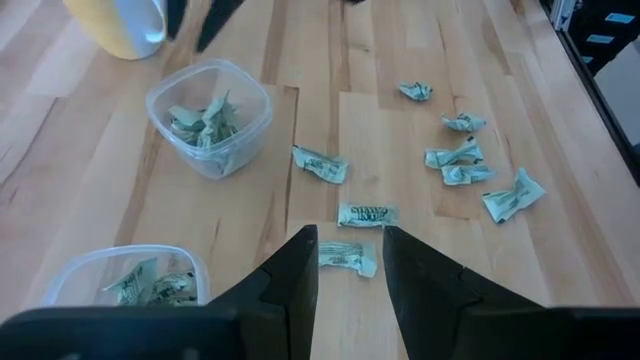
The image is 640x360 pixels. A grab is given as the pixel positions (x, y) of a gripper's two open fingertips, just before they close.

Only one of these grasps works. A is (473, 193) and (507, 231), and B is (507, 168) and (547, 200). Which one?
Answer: B

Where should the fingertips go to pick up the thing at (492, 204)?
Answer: [[503, 173], [537, 208]]

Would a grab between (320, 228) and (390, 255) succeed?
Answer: No

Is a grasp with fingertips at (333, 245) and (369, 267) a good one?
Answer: No

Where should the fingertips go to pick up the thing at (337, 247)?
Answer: [[301, 252], [397, 267]]

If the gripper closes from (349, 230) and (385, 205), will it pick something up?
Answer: No

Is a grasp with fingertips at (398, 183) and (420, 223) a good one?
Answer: No

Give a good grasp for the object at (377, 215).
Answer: [[365, 199], [368, 240]]

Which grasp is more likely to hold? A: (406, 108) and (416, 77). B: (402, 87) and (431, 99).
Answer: A

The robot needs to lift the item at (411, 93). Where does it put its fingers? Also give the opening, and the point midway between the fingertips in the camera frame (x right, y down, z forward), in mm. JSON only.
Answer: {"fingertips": [[413, 81], [417, 105]], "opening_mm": 37, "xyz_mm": [104, -101, 362]}

